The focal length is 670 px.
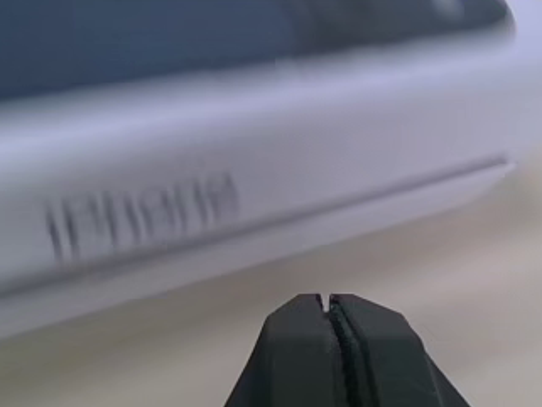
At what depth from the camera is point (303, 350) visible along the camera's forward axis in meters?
0.07

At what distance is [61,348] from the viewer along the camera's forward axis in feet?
0.38

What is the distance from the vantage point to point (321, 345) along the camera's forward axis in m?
0.07

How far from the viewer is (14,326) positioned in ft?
0.38

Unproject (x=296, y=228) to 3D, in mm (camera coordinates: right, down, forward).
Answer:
(5, 5, 132)

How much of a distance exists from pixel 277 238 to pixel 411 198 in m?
0.04

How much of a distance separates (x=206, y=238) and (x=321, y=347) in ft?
0.17

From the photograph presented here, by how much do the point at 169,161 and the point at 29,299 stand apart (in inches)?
1.39

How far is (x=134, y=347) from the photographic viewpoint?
0.12 m

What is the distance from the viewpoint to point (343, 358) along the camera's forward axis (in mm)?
75

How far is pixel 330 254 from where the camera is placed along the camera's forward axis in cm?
14.0

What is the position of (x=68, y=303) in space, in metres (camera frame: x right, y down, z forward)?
(-0.036, 0.018, 0.118)

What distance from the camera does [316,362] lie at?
0.233 feet

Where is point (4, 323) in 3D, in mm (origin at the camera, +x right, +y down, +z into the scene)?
(-47, 21, 114)

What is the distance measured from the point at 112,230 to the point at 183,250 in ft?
0.05

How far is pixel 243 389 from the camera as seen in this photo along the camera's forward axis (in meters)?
0.07

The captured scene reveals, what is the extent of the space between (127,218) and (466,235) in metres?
0.08
